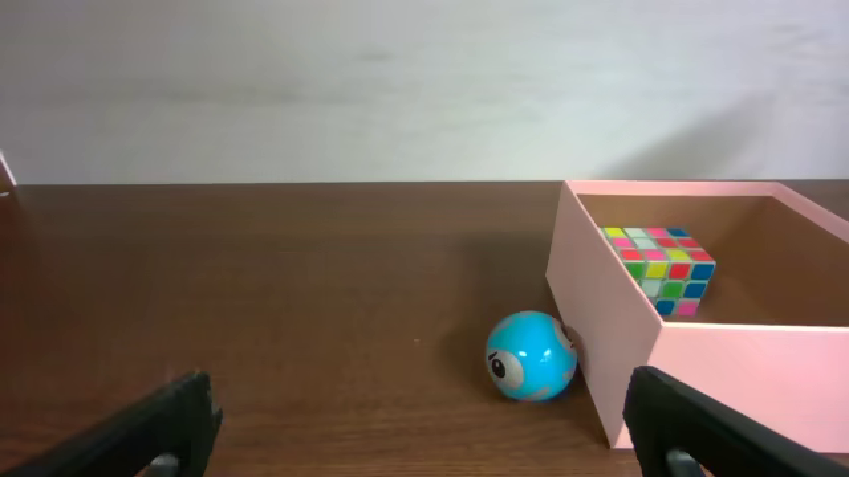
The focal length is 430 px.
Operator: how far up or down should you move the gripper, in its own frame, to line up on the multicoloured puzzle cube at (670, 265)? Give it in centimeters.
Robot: Down: 10 cm.
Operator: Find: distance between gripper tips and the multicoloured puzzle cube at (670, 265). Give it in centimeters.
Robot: Around 32 cm.
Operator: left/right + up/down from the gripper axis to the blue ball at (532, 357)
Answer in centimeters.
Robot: Right: 7 cm, then down: 11 cm.
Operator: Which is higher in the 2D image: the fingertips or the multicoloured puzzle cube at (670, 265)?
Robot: The multicoloured puzzle cube at (670, 265).
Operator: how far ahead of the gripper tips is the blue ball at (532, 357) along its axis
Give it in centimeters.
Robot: Around 13 cm.
